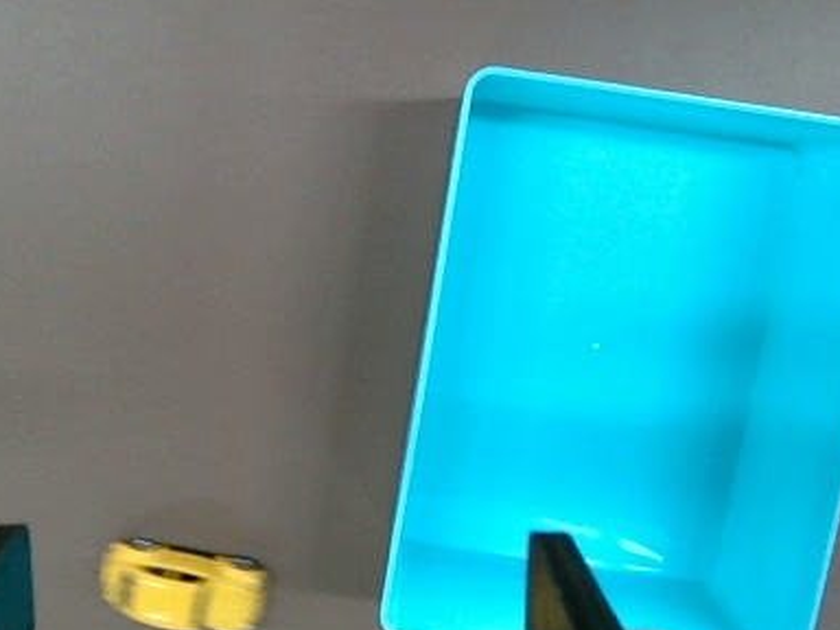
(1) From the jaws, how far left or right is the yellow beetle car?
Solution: About 9.9 cm to the left.
